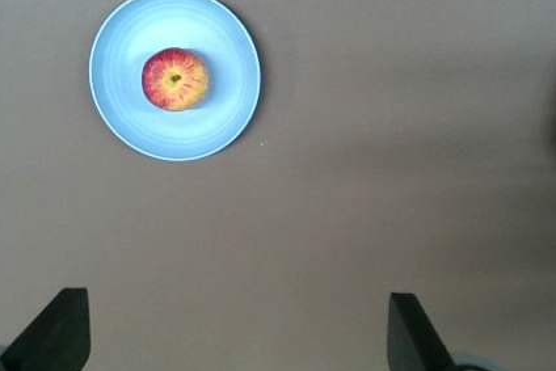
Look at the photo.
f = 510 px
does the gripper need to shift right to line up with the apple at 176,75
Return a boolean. False
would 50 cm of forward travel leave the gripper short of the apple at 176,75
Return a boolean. False
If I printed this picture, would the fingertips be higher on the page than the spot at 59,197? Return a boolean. False
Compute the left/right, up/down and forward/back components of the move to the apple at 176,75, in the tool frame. Left 9.2 cm, up 8.7 cm, forward 38.5 cm
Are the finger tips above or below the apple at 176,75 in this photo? Below
